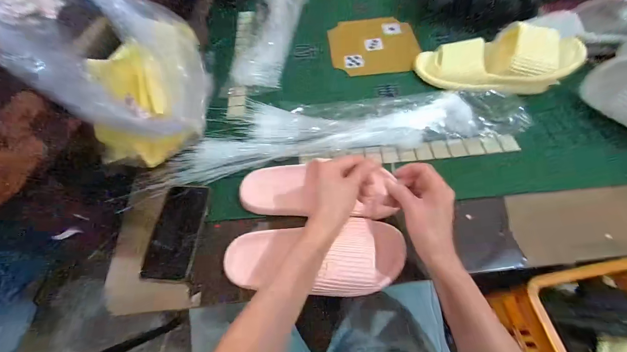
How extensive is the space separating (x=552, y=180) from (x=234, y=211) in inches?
25.86

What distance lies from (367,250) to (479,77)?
426 mm

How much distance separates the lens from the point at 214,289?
40.2 cm

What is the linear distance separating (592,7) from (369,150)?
55.7cm

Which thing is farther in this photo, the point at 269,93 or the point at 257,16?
the point at 257,16

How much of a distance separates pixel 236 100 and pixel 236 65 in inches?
4.25

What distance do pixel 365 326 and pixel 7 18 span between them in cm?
65.0

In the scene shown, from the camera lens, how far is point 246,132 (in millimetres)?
535

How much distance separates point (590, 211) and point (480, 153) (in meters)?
0.27

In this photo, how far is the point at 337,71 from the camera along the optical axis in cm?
62.3

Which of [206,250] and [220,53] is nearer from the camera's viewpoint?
[206,250]

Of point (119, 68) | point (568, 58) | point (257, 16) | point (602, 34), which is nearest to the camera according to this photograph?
point (119, 68)

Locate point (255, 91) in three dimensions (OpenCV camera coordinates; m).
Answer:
(-0.132, -0.191, 0.594)

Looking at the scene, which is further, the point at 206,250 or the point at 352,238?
the point at 206,250

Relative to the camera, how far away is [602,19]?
1.740 ft

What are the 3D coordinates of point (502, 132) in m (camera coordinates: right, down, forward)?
(0.344, -0.079, 0.480)

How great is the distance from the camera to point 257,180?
0.45 meters

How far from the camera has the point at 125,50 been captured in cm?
41.1

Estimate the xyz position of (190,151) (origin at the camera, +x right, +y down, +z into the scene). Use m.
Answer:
(-0.231, -0.046, 0.498)

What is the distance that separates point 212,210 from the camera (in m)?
0.45

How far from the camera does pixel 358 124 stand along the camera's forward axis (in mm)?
502

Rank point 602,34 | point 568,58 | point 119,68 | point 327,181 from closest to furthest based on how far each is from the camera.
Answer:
point 327,181
point 119,68
point 568,58
point 602,34

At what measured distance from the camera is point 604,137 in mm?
487
